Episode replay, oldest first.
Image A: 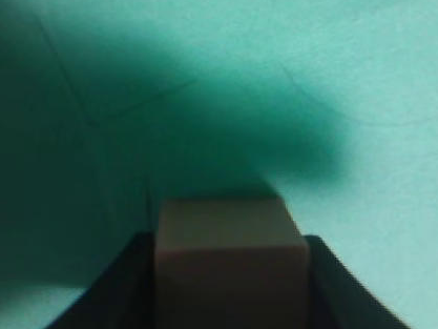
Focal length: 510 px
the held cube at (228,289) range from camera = 10.2 cm
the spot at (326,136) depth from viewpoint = 12.6 cm
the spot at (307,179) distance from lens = 12.9 cm
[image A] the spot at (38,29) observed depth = 11.7 cm
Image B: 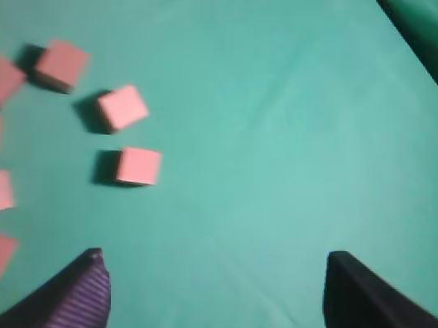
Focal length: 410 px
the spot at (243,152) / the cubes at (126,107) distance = 13.0 cm
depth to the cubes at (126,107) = 35.2 cm
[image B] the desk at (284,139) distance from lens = 43.6 cm
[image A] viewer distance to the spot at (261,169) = 12.7 cm
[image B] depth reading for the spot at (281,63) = 44.5 cm
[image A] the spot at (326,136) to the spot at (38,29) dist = 7.2 cm
